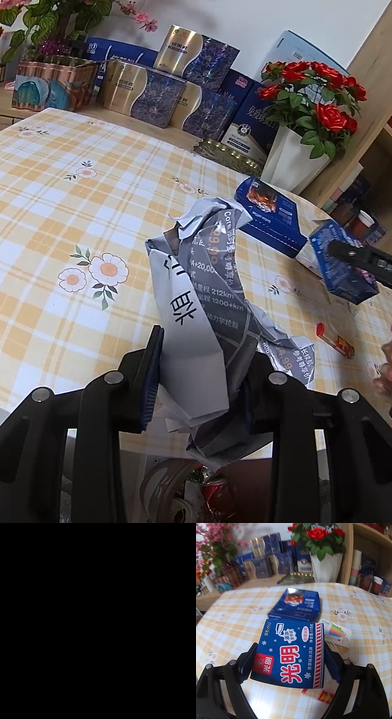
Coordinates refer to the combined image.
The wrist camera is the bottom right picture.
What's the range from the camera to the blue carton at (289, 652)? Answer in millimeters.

94 mm

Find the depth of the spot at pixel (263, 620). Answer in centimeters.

28.6 cm

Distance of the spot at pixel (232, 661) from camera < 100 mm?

Yep

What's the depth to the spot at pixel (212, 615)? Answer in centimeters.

34.0 cm

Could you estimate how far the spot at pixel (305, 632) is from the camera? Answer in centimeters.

10.7 cm

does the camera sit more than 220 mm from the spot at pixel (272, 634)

Nope

